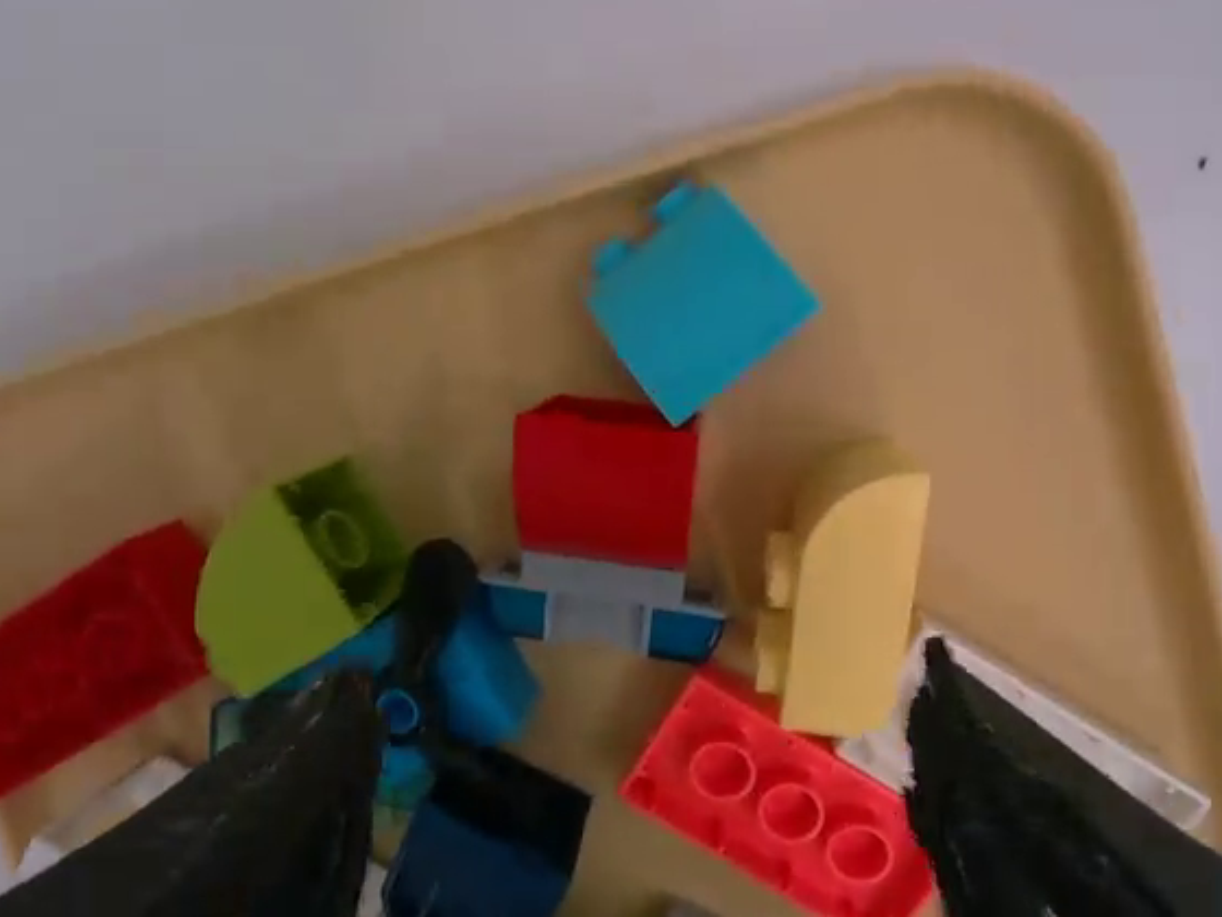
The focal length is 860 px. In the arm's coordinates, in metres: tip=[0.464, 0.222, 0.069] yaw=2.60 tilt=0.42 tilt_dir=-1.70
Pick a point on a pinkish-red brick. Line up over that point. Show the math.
Pinkish-red brick: pixel (782, 798)
Going straight down, the gripper lands at: (711, 532)
Gap right in the picture ≈ 0.016 m
Gap up in the picture ≈ -0.053 m
Picture right, in the arm's axes = (cos(yaw), sin(yaw)) = (cos(2.60), sin(2.60)) = (-0.857, 0.516)
Picture up, in the arm's axes = (-sin(yaw), cos(yaw)) = (-0.516, -0.857)
Move = gap right × picture right + gap up × picture up = 0.016 × (-0.857, 0.516) + (-0.053) × (-0.516, -0.857) = (0.014, 0.054) m
New position = tip + move = (0.464, 0.222) + (0.014, 0.054) = (0.478, 0.276) m
Length of the move = √(0.014² + 0.054²) = 0.056 m
Lined up before moving (within 0.02 m)? 0.056 ≥ 0.02, so no
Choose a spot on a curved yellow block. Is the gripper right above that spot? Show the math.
Curved yellow block: pixel (858, 590)
Going straight down, the gripper lands at: (711, 532)
Gap right in the picture ≈ 0.028 m
Gap up in the picture ≈ -0.003 m
Picture right, in the arm's axes = (cos(yaw), sin(yaw)) = (cos(2.60), sin(2.60)) = (-0.857, 0.516)
Picture up, in the arm's axes = (-sin(yaw), cos(yaw)) = (-0.516, -0.857)
Move = gap right × picture right + gap up × picture up = 0.028 × (-0.857, 0.516) + (-0.003) × (-0.516, -0.857) = (-0.022, 0.017) m
New position = tip + move = (0.464, 0.222) + (-0.022, 0.017) = (0.442, 0.239) m
Length of the move = √((-0.022)² + 0.017²) = 0.028 m
Lined up (within 0.02 m)? 0.028 ≥ 0.02, so no
